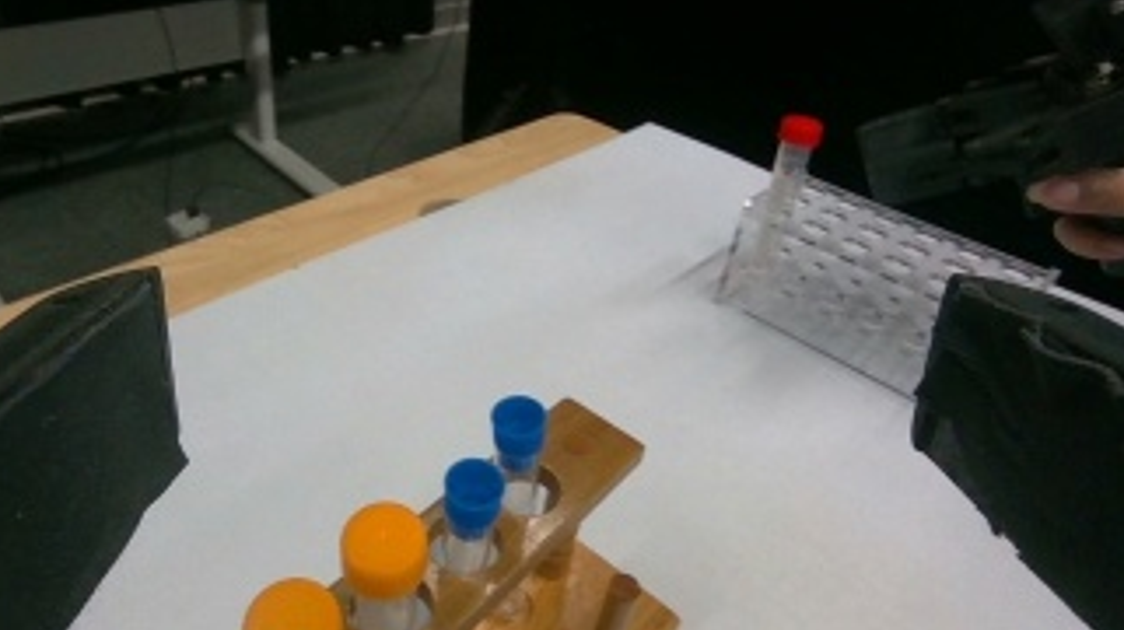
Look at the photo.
**Determine whether the orange-capped tube @ column 295, row 614 or the red cap @ column 800, row 131 is closer to the camera.**
The orange-capped tube

**Tell me how far into the scene the blue cap @ column 474, row 477 sits, measured from the camera. Answer in centimeters.**
20 cm

